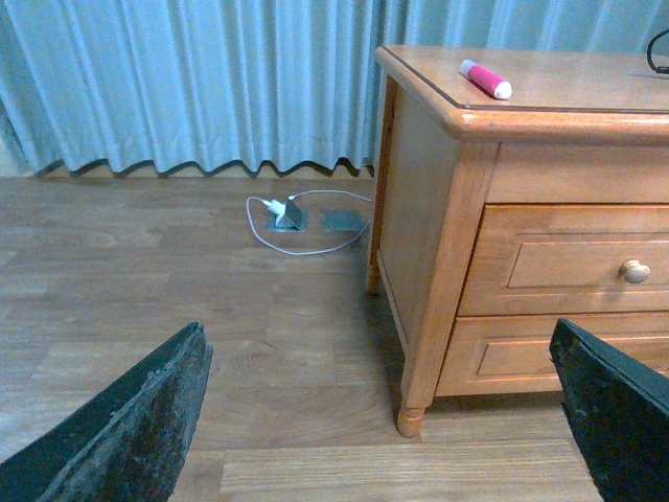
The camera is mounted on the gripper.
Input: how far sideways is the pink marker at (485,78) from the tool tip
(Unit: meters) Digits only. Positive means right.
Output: +0.138
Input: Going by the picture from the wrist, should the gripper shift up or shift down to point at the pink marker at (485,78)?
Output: up
